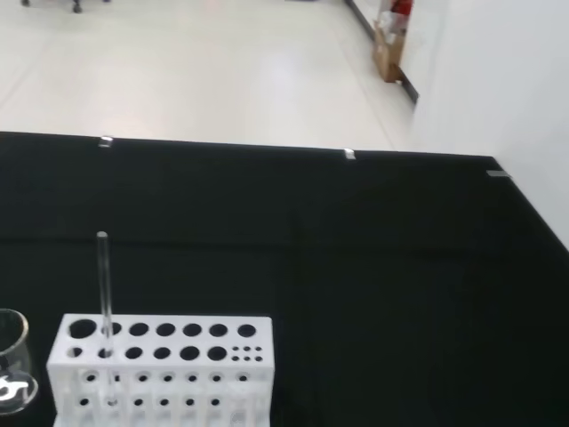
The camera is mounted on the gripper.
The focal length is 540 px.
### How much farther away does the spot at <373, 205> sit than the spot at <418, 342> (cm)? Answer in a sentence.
The spot at <373, 205> sits 26.5 cm further back.

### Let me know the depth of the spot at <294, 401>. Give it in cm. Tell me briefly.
64.0 cm.

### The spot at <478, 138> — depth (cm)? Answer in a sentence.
I'd say 131.2 cm.

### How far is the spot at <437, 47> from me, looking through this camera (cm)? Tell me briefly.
158.3 cm or so.

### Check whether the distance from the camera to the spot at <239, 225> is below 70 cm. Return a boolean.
False

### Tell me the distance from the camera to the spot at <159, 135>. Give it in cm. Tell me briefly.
Depth: 274.3 cm.

